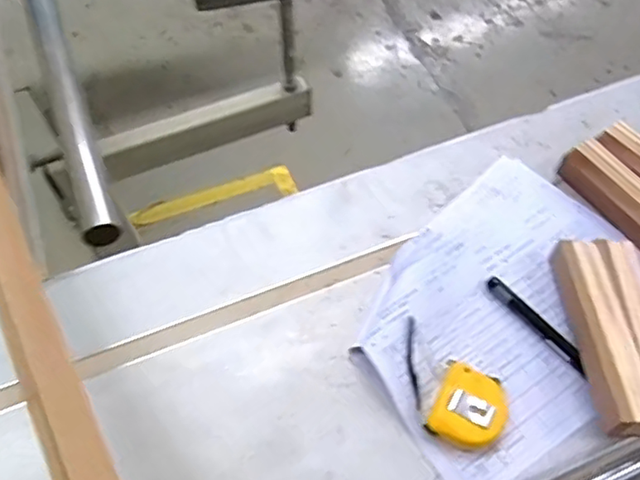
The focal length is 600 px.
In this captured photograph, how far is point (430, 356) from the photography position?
57.4 centimetres

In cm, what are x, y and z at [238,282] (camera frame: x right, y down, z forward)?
(-8.4, 4.4, 62.0)

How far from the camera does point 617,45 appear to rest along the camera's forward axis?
199.0 centimetres

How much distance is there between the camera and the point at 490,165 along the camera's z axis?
27.32 inches

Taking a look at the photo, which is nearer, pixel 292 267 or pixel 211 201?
pixel 292 267

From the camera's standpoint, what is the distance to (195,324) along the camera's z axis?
60.0 centimetres

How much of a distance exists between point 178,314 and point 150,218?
1.076 meters

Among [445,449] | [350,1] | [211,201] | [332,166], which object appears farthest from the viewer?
[350,1]

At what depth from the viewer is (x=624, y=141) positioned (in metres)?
0.674

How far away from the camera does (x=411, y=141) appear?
1.873 meters

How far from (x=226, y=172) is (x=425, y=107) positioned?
65.6cm

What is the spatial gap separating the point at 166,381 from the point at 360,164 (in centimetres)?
138.8

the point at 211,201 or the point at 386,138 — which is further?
the point at 386,138

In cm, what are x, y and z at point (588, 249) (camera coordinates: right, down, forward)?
(26.8, 1.0, 60.2)

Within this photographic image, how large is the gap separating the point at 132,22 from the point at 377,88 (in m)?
0.869

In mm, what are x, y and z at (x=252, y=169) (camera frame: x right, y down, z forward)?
(-205, -217, 1850)

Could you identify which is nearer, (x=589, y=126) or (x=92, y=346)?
(x=92, y=346)

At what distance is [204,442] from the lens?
0.548 m

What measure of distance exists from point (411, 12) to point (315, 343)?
179.4 centimetres

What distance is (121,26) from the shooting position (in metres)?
2.056

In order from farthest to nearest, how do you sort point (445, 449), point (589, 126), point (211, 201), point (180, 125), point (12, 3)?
1. point (211, 201)
2. point (180, 125)
3. point (12, 3)
4. point (589, 126)
5. point (445, 449)

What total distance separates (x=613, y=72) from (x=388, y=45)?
738mm

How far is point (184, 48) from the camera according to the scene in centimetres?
212.0
